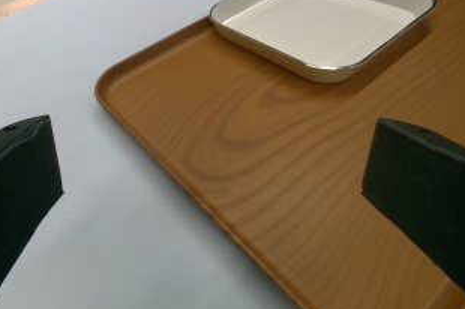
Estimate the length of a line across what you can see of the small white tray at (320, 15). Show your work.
Real size ≈ 15.5 cm
Opposite edges: (220, 2), (392, 40)
Size in the image = sqrt((392 - 220)^2 + (40 - 2)^2) = 176 px
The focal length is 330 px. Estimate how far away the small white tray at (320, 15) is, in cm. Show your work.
Depth = focal length * real size / size in the image = 330 * 15.5 / 176 = 29.1 cm
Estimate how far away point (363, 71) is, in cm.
24.8
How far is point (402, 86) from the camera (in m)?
0.232
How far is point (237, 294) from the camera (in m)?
0.157
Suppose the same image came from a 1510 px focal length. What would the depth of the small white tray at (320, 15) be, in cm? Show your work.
Depth = focal length * real size / size in the image = 1510 * 15.5 / 176 = 133.0 cm
